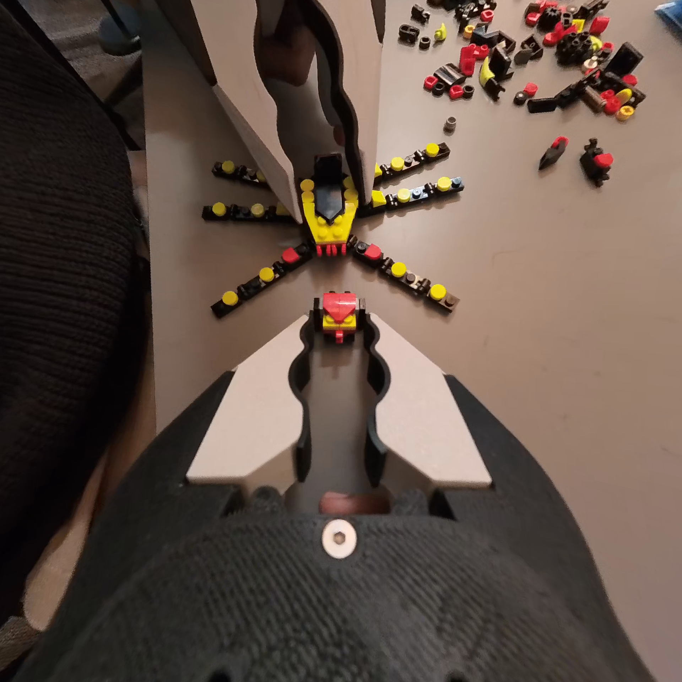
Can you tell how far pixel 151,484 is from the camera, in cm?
6.2 cm.

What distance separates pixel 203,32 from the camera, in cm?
Somewhere near 11.3 cm.

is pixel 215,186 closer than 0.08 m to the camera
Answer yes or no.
No.

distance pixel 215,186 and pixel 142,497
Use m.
Straight line: 0.189 m.

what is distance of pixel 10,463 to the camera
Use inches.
Around 5.2 in.

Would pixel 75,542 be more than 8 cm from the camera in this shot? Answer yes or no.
Yes.

